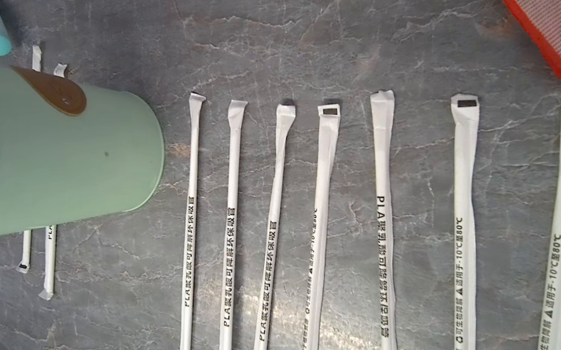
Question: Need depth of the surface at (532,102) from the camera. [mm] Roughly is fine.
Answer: 207 mm

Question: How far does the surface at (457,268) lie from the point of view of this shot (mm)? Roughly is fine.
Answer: 220 mm

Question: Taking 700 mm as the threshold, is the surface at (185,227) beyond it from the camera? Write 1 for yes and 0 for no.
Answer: 0

